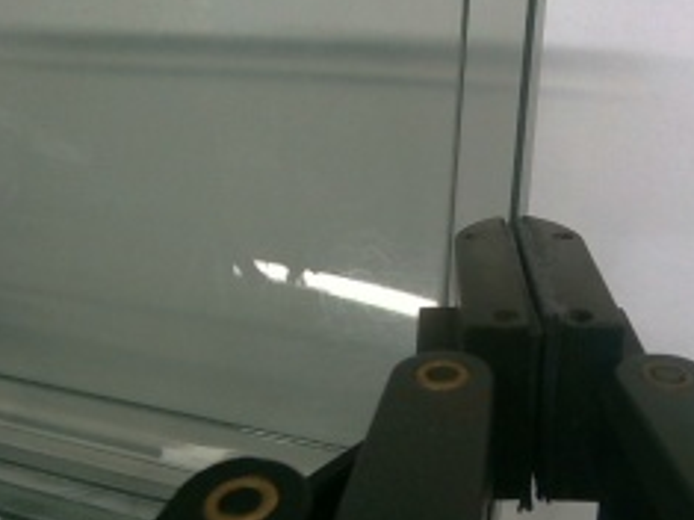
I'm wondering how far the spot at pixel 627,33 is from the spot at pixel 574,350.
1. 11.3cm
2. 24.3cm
1

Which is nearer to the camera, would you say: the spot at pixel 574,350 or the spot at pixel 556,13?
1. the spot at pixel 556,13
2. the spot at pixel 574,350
2

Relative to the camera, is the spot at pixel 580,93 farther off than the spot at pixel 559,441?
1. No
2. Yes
2

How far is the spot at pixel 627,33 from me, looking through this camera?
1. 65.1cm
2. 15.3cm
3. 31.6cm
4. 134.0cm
2

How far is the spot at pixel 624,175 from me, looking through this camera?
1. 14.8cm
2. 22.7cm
1

